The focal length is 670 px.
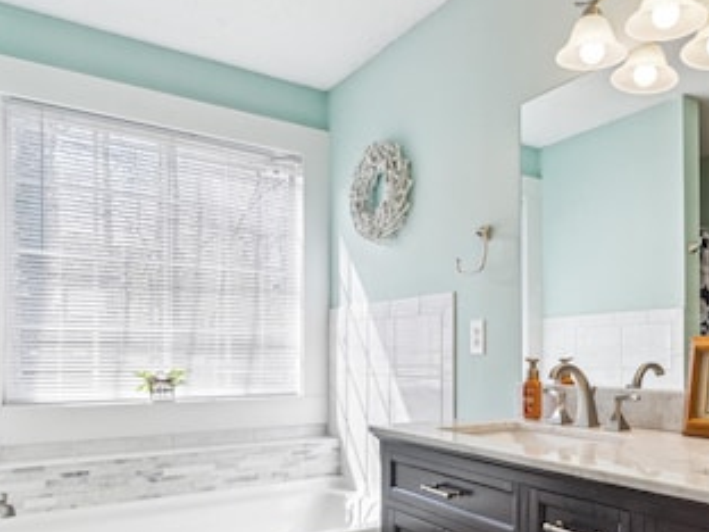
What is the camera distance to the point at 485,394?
7.67ft

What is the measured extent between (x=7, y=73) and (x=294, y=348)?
5.40ft

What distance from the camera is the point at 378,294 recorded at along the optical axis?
3155 millimetres

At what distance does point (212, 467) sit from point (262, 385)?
495 millimetres

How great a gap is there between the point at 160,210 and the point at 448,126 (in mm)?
1455

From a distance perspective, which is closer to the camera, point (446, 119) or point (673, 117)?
point (673, 117)

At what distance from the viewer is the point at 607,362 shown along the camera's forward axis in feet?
5.97

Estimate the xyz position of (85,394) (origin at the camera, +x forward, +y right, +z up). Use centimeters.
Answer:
(314, -113, -57)

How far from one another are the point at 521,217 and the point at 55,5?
212cm

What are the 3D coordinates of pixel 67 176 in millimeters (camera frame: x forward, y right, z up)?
(3203, -1178, 359)

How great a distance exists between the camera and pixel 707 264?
157 cm

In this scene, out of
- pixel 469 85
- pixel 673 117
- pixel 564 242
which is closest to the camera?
pixel 673 117

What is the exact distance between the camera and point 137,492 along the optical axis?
9.86 feet

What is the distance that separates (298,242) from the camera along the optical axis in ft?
11.9

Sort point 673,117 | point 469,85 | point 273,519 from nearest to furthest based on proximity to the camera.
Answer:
point 673,117 < point 469,85 < point 273,519

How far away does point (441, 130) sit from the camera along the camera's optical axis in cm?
271

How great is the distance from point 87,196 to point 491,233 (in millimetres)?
1849

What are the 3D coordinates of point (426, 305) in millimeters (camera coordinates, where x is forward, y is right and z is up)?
(2744, 306, -167)

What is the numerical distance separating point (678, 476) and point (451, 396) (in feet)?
5.04

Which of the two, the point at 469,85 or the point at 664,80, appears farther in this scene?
the point at 469,85

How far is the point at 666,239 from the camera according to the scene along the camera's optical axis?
5.52ft

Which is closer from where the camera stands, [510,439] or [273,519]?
[510,439]

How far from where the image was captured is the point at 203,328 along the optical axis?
3.39 metres
